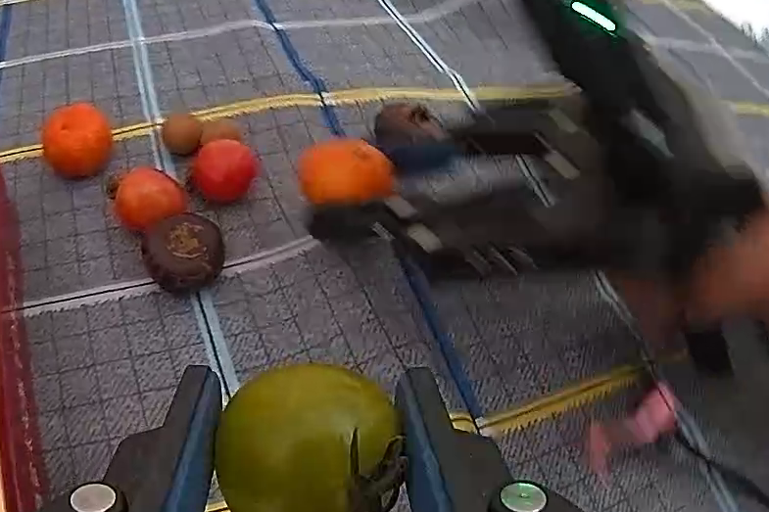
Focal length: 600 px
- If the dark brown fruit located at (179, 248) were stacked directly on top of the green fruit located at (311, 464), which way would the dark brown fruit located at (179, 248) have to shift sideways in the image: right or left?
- Right
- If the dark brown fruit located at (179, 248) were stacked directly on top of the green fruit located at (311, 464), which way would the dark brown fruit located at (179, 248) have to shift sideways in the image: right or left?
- Right
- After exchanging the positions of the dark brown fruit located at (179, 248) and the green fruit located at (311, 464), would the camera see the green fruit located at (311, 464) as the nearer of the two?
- No
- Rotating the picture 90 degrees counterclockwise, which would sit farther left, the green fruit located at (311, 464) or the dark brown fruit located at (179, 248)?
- The dark brown fruit
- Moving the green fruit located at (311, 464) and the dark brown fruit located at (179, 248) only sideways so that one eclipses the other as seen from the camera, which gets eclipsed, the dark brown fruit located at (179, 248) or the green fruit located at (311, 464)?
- The dark brown fruit
